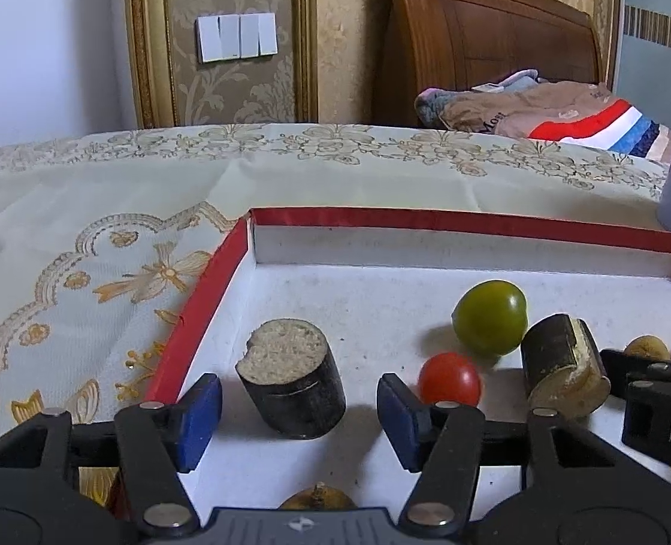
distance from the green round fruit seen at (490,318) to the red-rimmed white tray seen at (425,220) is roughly 7.9 cm
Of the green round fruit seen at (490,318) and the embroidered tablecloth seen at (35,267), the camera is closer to the green round fruit.
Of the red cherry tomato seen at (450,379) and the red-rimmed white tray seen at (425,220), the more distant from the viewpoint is the red-rimmed white tray.
